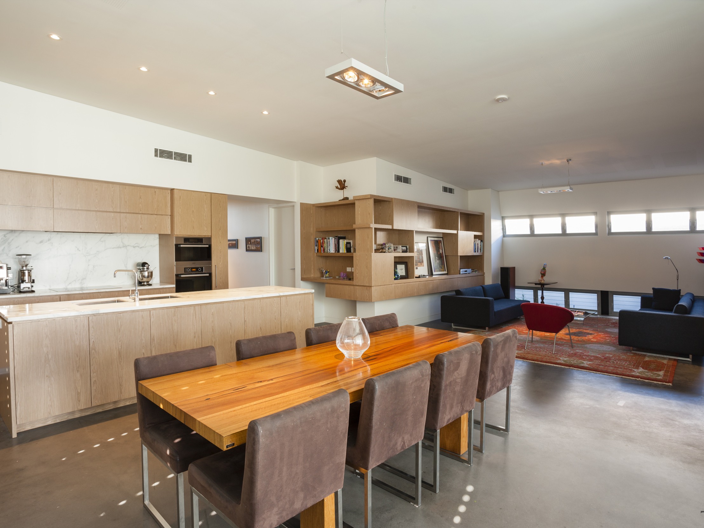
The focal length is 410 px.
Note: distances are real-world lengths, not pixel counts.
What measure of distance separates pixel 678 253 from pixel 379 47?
8.42 m

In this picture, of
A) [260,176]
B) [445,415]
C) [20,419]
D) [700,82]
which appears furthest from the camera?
[260,176]

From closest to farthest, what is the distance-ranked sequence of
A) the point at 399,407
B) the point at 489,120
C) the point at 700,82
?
the point at 399,407, the point at 700,82, the point at 489,120

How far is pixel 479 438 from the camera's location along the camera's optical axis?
3.19 metres

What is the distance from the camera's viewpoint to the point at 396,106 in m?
4.74

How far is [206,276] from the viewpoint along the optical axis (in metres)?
6.24

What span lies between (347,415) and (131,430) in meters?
2.49

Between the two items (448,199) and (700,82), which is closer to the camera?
(700,82)

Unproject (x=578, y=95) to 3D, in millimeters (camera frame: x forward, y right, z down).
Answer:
(4321, 2433, -1807)

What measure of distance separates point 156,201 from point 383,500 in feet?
16.4

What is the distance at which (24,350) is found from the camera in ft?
10.6

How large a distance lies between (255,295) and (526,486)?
10.6 ft

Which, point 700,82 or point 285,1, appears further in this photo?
point 700,82

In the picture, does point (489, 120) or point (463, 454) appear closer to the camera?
point (463, 454)

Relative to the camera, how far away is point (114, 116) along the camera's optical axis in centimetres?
521

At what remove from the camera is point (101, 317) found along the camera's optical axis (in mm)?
3593

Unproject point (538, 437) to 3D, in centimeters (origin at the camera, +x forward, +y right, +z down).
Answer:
(316, 146, 136)

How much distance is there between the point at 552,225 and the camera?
32.8 ft

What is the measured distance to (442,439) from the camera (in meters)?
2.97

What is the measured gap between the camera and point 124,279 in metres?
6.00

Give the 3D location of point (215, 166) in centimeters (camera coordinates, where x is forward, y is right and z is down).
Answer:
(628, -207, -148)

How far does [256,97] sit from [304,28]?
1.52 metres

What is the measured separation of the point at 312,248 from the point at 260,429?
6267mm
